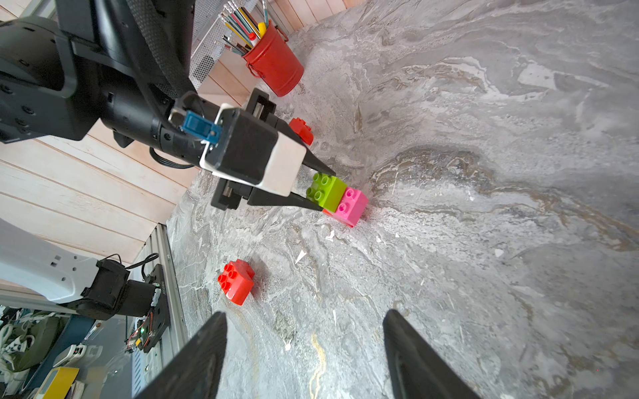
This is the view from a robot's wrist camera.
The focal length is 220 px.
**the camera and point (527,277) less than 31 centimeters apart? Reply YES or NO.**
YES

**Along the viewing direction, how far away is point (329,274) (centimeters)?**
Around 25.6 centimeters

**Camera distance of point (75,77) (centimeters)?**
Around 15.3 centimeters

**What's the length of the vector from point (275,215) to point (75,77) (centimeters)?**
Around 26.0 centimeters

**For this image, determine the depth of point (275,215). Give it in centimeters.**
Around 36.5 centimeters

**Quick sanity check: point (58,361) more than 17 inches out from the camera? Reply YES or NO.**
YES

